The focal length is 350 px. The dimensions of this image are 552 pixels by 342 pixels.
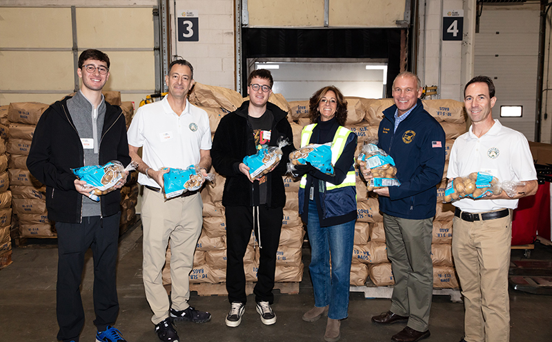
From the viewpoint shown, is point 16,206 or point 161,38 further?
point 161,38

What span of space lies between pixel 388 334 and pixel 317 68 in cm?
526

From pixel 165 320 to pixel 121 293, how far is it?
1111mm

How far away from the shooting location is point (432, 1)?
19.6ft

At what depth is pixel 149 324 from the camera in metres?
3.02

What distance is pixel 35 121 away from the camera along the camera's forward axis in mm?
5039

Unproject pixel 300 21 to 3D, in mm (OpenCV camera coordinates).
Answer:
(428, -2610, 6172)

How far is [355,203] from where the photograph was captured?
107 inches

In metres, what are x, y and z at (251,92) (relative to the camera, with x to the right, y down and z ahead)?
(-0.19, -0.61, 2.75)

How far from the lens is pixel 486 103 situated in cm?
229

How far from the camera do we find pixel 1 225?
13.9ft

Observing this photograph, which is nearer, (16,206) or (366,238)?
(366,238)

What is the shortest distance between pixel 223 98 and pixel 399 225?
1945 millimetres

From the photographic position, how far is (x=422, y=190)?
254 centimetres

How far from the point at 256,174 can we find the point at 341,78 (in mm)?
5019

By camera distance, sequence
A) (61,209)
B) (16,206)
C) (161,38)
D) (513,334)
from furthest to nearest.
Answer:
(161,38)
(16,206)
(513,334)
(61,209)

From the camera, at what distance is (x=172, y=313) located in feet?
9.93

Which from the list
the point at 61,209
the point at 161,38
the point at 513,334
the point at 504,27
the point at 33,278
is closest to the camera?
the point at 61,209

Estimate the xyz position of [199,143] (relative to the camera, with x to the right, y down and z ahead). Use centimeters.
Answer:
(-62, -22, 289)

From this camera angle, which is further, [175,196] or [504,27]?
[504,27]

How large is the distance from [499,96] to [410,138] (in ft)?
22.2

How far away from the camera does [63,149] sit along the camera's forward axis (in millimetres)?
2336

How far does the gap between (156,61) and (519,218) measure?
20.0 ft
